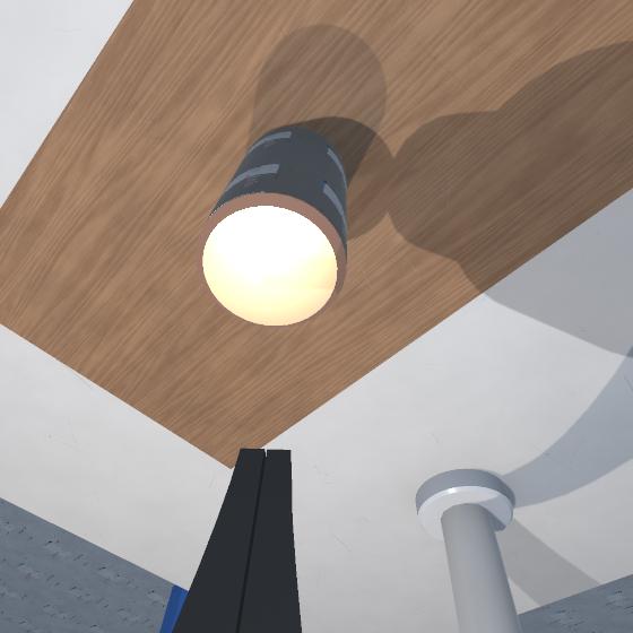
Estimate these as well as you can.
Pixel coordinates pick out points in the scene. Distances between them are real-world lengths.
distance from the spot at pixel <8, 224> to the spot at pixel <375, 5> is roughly 277 mm
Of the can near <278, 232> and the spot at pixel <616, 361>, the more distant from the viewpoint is the spot at pixel <616, 361>.
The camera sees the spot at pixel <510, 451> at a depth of 443 mm.
